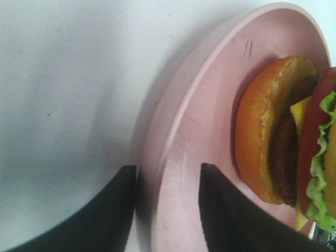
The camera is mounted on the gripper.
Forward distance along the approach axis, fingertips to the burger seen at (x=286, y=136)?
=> The forward offset of the burger seen at (x=286, y=136) from the gripper's fingertips along the approach axis is 3.3cm.
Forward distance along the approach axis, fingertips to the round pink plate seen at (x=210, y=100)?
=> The forward offset of the round pink plate seen at (x=210, y=100) from the gripper's fingertips along the approach axis is 4.8cm.
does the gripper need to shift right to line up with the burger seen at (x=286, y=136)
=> yes
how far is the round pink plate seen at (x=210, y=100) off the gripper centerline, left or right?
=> The sideways correction needed to align the end effector with the round pink plate seen at (x=210, y=100) is 2.6cm to the right.
